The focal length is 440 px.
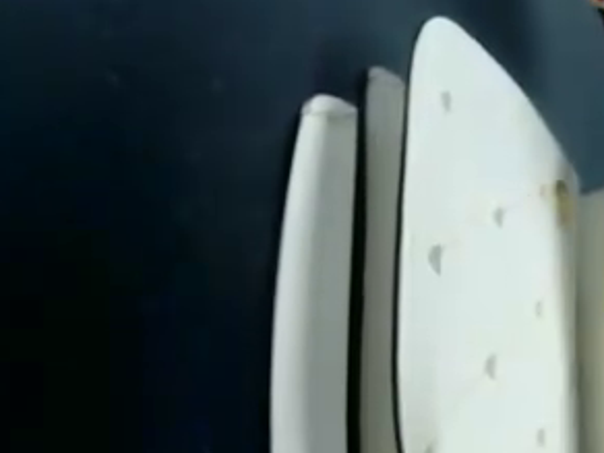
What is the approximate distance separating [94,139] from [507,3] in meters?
0.328

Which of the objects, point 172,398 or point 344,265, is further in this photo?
point 344,265

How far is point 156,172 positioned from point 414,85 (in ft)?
0.259

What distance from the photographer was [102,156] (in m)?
0.125

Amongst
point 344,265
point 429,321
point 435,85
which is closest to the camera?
point 429,321

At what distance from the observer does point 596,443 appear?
13.0 cm

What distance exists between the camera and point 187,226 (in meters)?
0.132

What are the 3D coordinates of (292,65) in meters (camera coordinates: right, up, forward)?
(-0.007, 0.065, 0.171)

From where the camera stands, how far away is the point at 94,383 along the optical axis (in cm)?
10.5

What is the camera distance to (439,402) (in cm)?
10.0

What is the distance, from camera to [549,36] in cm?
34.1

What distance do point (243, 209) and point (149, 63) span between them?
0.210 feet

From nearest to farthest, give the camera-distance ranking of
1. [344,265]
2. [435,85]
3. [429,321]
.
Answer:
[429,321] < [435,85] < [344,265]

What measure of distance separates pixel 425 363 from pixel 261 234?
6.9cm

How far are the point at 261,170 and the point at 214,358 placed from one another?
0.208 ft

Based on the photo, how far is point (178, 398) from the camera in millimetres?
115

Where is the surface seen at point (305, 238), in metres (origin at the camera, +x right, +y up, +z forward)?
(0.001, -0.004, 0.148)

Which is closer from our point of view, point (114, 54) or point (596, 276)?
point (114, 54)

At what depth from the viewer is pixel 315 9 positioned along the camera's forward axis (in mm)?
187

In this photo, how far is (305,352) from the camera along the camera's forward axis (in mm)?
135

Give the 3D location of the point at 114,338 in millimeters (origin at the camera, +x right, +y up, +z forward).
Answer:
(-53, -26, 112)

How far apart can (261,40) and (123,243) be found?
0.311 feet

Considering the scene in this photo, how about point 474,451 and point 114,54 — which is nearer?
point 474,451
